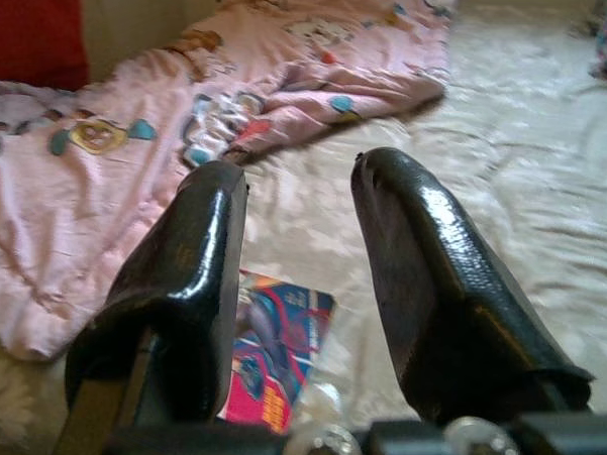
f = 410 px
Is the point at [588, 291] out past 200 millimeters from the camera? True or false?
true

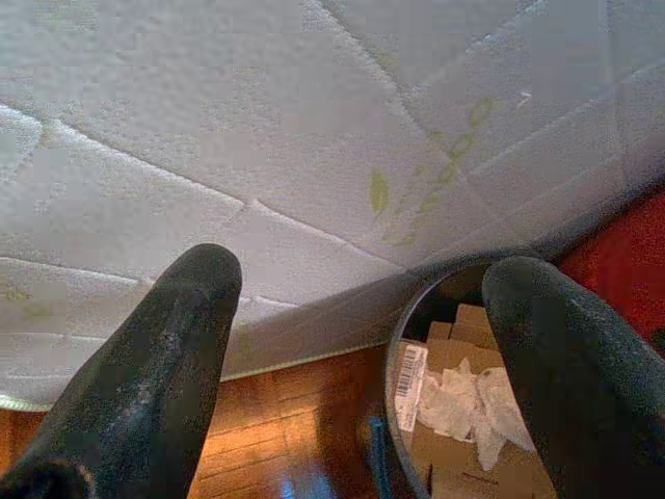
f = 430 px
Is the point at [433, 408] out past 600 millimeters from the camera? True or false?
false

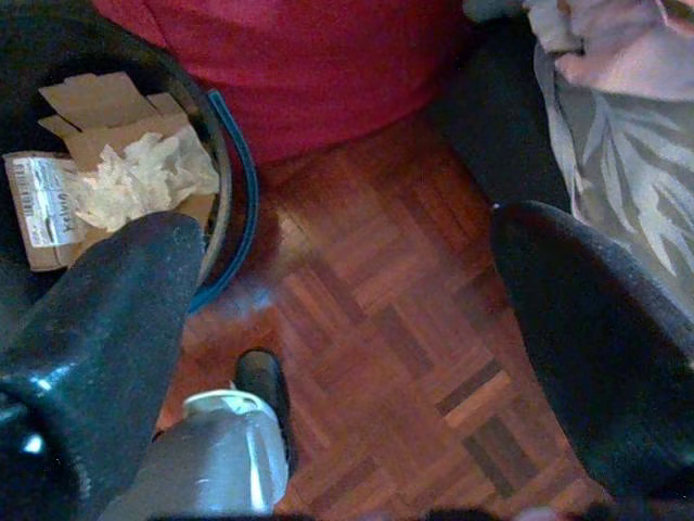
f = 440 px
Is the point at [214, 306] out past 1000 millimeters from the camera? True or false?
false

